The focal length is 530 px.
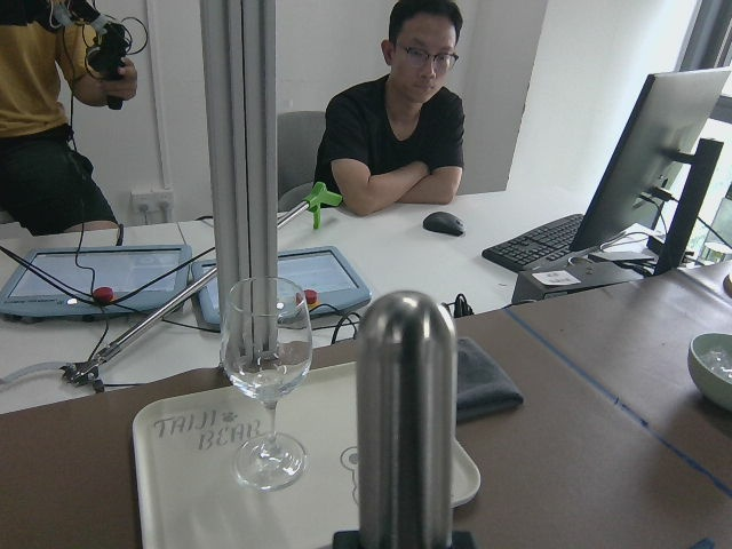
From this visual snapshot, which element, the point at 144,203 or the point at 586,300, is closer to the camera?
the point at 586,300

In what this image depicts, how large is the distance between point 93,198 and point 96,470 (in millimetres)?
1001

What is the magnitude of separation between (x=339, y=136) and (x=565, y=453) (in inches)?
40.84

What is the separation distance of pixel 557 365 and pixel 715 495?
225 mm

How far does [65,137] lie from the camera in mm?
1479

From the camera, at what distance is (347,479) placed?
1.688 ft

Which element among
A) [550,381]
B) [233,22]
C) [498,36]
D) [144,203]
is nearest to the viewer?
[233,22]

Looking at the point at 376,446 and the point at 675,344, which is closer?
the point at 376,446

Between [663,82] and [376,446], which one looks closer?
[376,446]

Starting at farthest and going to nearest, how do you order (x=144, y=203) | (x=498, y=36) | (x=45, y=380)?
(x=144, y=203)
(x=498, y=36)
(x=45, y=380)

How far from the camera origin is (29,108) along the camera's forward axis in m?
1.401

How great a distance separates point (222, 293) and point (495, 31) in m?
2.074

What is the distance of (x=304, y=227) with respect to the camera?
50.17 inches

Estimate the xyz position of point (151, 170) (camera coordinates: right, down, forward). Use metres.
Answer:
(-0.941, -0.467, 2.330)

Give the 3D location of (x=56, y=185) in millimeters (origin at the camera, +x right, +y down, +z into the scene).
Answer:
(-751, -223, 1286)

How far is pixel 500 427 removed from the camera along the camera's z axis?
1.964ft

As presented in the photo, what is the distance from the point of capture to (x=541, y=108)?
7.398ft

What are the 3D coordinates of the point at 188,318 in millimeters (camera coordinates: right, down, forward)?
(-304, 70, 908)

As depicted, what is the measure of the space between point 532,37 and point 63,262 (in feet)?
6.187

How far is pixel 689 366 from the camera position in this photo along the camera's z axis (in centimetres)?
66.8

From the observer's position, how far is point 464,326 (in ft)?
2.523

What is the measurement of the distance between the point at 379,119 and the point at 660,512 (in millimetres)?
1164

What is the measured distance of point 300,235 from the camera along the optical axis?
1234 millimetres
